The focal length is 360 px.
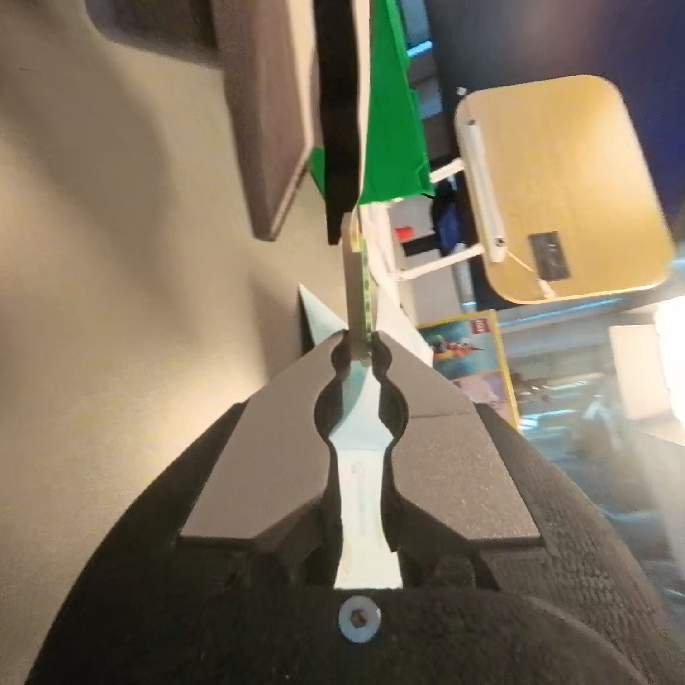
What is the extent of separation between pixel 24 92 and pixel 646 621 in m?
0.198

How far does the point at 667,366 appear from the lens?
622 millimetres

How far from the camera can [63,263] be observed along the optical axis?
0.121 metres

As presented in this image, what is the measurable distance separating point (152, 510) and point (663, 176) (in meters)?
2.119

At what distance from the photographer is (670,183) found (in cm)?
152.6

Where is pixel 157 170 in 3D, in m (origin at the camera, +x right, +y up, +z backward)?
(-0.079, 0.073, -0.169)

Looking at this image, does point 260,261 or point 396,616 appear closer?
point 396,616

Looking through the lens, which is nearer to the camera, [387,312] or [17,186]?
[17,186]

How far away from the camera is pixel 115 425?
0.122 metres

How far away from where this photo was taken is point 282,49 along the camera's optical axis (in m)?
0.089

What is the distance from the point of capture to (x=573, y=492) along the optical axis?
0.068 metres

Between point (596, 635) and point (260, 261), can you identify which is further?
point (260, 261)

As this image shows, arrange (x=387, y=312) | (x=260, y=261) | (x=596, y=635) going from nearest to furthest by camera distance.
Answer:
(x=596, y=635), (x=260, y=261), (x=387, y=312)

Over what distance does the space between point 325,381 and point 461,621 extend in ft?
0.220

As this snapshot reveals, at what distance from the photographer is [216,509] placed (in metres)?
0.069

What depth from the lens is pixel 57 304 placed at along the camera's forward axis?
11.6cm

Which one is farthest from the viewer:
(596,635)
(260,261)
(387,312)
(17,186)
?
(387,312)

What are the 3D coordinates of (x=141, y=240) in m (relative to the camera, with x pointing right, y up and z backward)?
(-0.078, 0.039, -0.151)

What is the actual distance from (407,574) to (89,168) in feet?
1.245

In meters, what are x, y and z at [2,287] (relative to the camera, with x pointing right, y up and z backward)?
(-0.090, 0.014, -0.104)

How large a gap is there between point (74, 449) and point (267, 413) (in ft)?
0.204

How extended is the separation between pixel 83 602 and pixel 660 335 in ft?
2.770

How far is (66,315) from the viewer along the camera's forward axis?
0.384 feet
